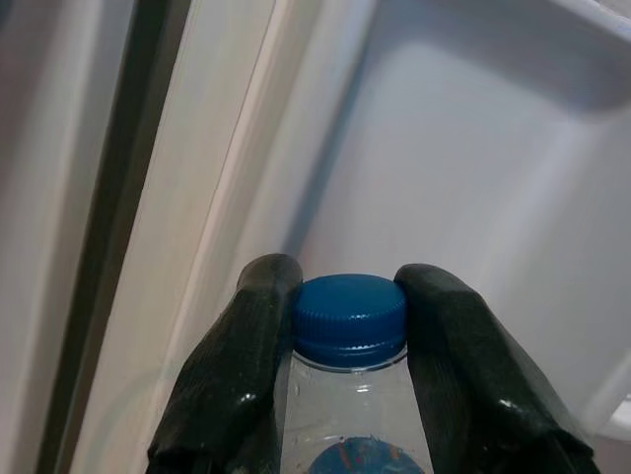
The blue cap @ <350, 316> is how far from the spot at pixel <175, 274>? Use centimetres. Looks like 9.7 cm.
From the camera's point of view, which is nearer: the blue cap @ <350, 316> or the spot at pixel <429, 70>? The blue cap @ <350, 316>, I think.
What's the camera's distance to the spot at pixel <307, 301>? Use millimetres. 89 mm, roughly.
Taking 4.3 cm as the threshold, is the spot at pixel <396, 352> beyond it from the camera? Yes
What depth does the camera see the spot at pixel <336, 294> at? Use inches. Roughly 3.6 in.
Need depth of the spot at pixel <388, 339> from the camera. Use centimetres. It's roughly 8.4 cm from the lens.
